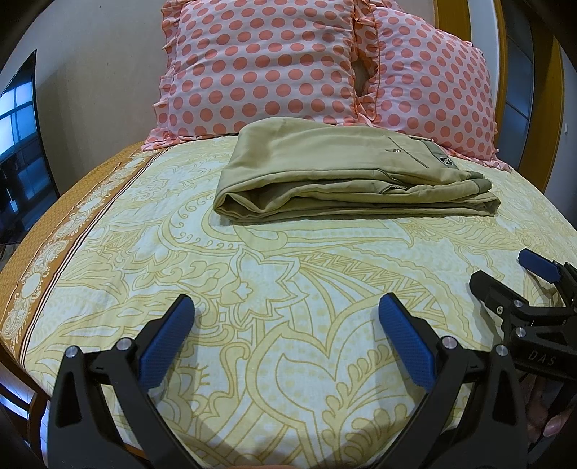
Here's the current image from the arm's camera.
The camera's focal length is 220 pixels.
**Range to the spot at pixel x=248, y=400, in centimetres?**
The depth is 7.8 cm.

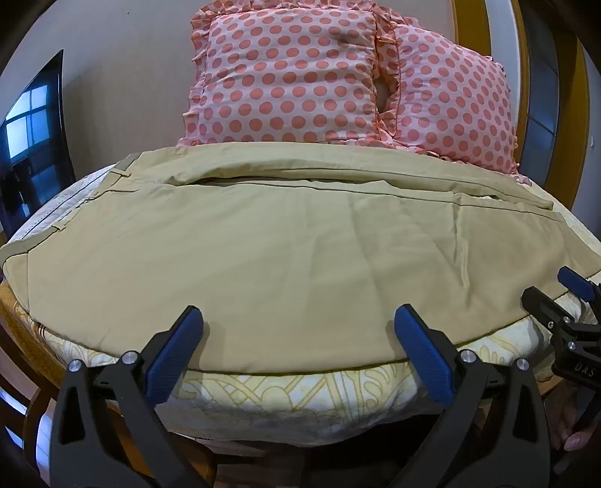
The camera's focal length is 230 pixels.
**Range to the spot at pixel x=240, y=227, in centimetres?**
The depth is 18.7 cm.

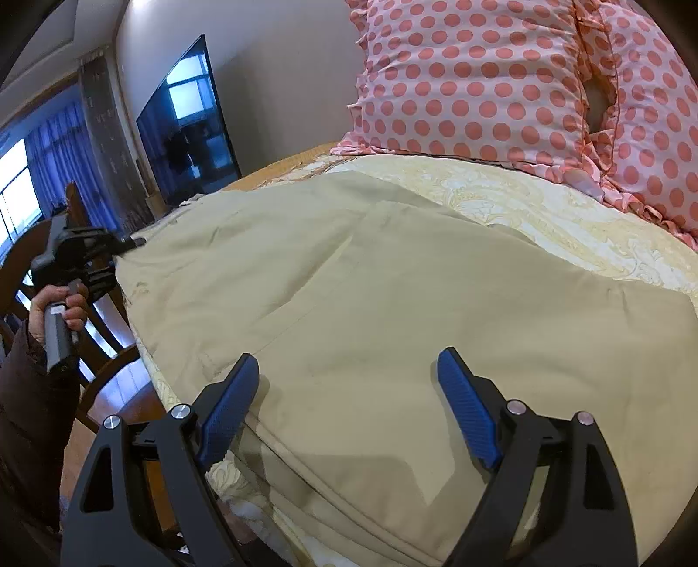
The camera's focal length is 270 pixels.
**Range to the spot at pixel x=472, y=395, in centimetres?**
The depth is 7.9 cm.

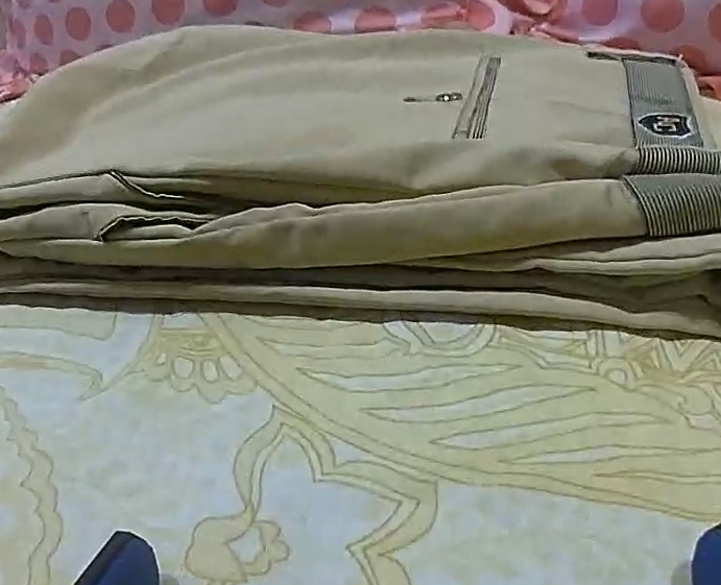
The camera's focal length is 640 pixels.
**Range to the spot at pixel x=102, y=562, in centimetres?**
The depth is 9.4 cm.

